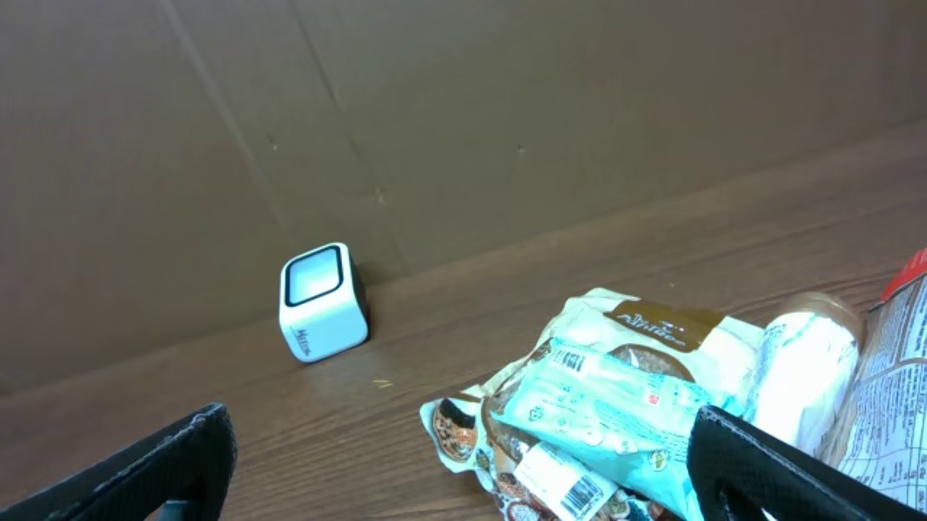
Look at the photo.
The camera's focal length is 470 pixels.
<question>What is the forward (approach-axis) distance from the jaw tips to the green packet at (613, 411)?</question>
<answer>Roughly 14.2 centimetres</answer>
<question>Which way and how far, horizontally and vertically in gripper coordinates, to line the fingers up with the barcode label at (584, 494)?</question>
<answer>6.9 centimetres right / 15.5 centimetres down</answer>
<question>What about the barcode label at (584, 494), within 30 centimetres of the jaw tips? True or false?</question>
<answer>True</answer>
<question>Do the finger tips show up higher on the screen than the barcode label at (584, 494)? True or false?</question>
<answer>True</answer>
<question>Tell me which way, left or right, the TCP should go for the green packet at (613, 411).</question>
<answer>Right</answer>
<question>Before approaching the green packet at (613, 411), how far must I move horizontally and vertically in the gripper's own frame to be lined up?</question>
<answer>9.0 centimetres right / 12.5 centimetres down</answer>
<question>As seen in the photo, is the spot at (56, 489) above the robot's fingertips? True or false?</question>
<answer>False</answer>
